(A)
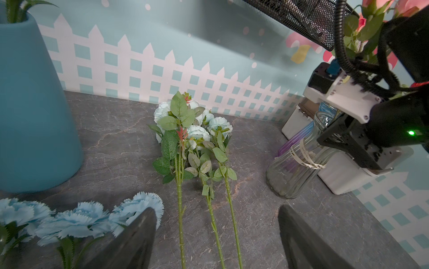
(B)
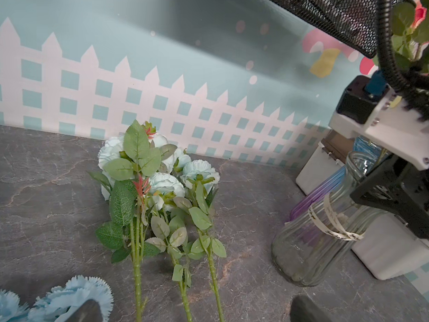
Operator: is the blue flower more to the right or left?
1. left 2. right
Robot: 1
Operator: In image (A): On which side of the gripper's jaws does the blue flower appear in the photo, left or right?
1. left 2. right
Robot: 1
